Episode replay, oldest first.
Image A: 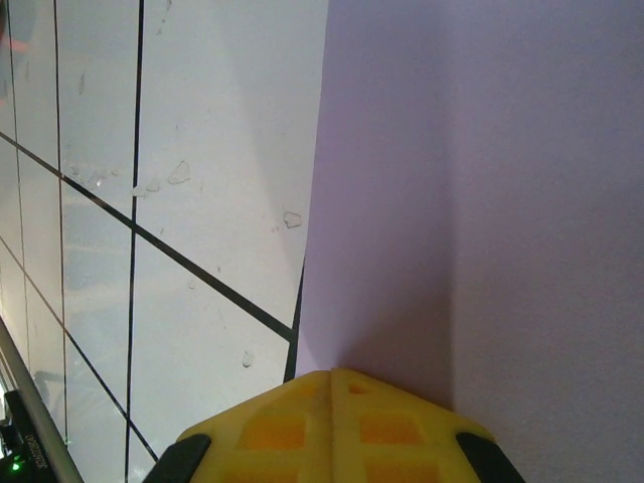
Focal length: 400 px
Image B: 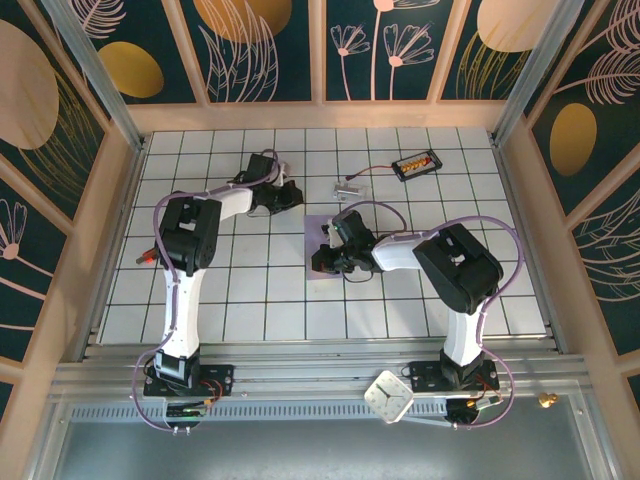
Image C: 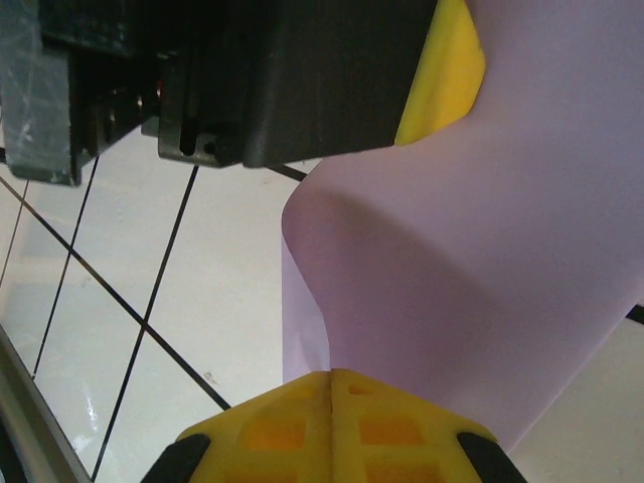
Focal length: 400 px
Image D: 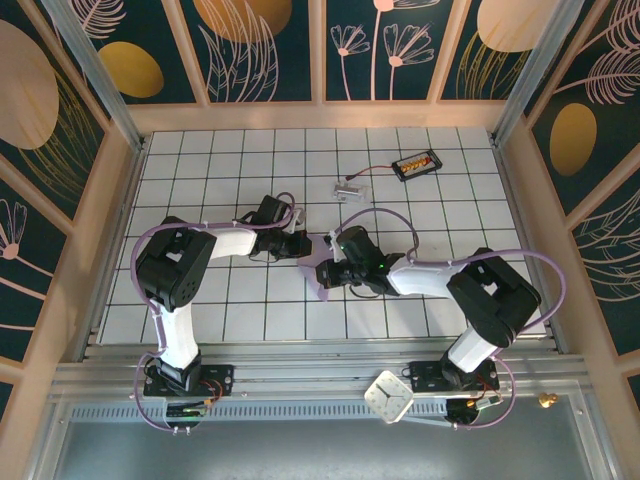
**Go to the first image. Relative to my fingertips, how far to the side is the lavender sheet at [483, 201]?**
26 mm to the right, roughly.

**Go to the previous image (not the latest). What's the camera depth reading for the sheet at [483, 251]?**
I'd estimate 113 mm.

